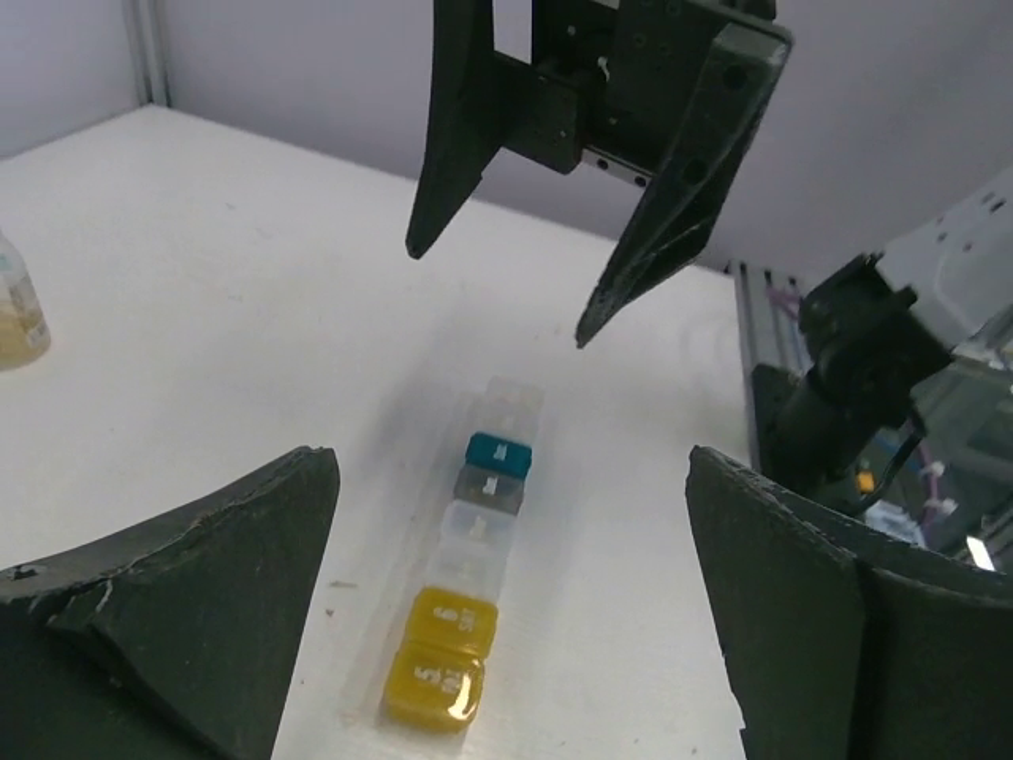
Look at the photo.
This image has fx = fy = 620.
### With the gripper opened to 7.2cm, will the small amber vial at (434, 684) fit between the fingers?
yep

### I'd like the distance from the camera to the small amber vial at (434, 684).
27.2cm

